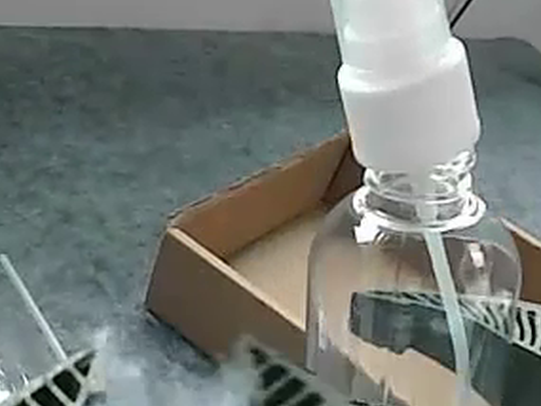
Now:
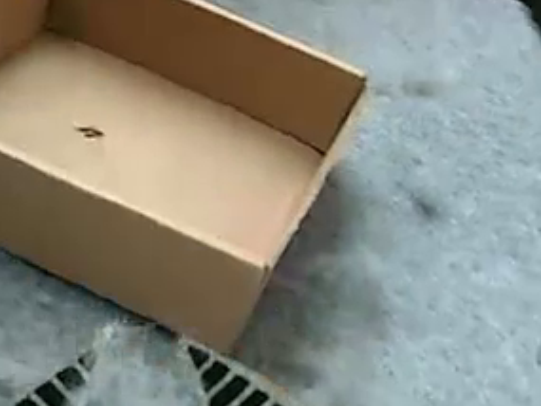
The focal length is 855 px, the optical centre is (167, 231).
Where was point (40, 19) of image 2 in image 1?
[321, 193]
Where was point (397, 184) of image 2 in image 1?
out of view
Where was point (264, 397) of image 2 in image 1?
on the gripper
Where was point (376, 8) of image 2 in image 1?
out of view
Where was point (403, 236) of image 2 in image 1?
out of view
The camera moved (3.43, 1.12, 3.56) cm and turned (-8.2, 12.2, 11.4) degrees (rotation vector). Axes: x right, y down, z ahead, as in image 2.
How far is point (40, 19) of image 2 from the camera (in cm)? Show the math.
Same point in image 1: (321, 193)
Lens distortion: small
With the camera's turn undone = (321, 193) rotated by (8.2, -12.2, -11.4) degrees = (116, 59)
Parallax in x = 116 − 40 = 76 px
Pixels from centre = 116 − 167 = -51 px
Depth = (focal length × move right − pixels from centre × move ahead) / parallax = (855 × 3.43 − (-51) × 3.56) / 76 = (2932.65 − (-181.56)) / 76 = 3114.21 / 76 = 41.0 cm
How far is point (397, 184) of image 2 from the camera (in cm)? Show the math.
Same point in image 1: out of view, so can't triangulate
Depth ≈ 38.8 cm
